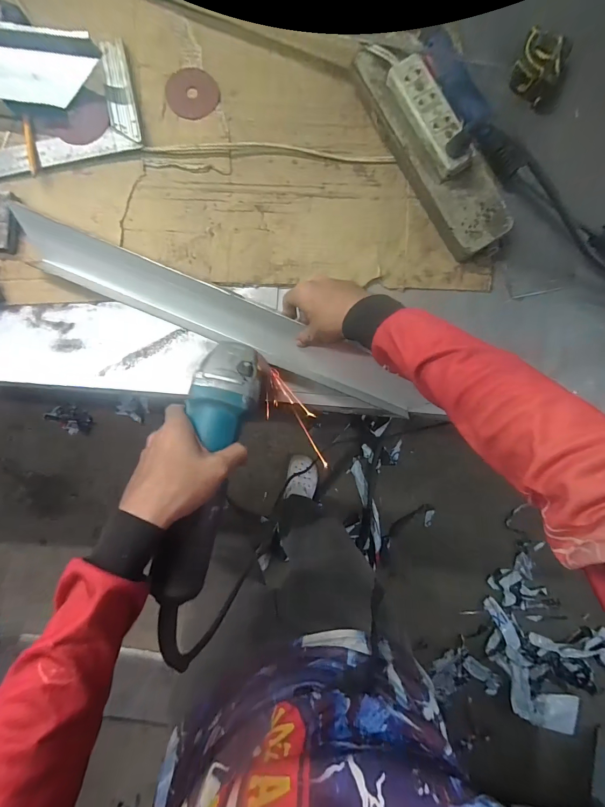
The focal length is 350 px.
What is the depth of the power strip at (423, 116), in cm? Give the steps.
Edge pixels: (397, 61), (462, 170)
True size ≈ 15.9 cm
Apparent size = √((462 − 397)² + (170 − 61)²) = 127 px
Depth = focal length × true size ÷ apparent size = 350 × 15.9 ÷ 127 = 43.8 cm
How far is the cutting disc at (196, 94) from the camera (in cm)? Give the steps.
Edge pixels: (164, 94), (220, 94)
True size ≈ 7.7 cm
Apparent size = 220 − 164 = 56 px
Depth = focal length × true size ÷ apparent size = 350 × 7.7 ÷ 56 = 48.1 cm
